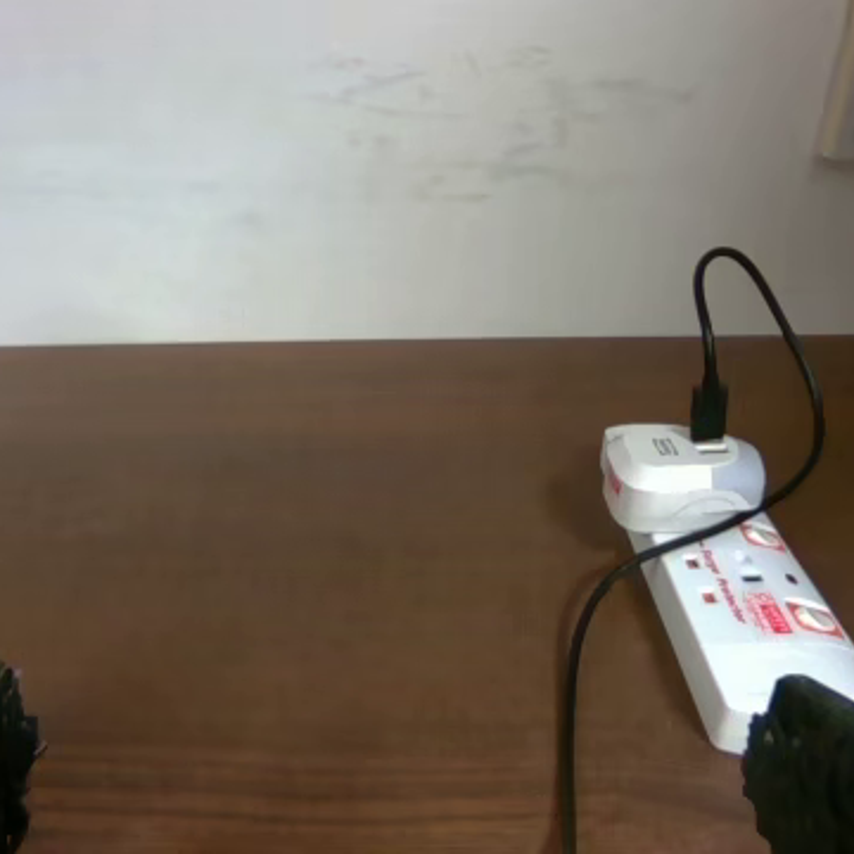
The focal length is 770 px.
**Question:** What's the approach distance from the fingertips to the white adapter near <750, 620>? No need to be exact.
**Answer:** That'd be 18 centimetres.

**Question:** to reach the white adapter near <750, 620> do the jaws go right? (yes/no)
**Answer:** Yes.

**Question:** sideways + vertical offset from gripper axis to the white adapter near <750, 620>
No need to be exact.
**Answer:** Move the gripper 14 centimetres right and 13 centimetres down.

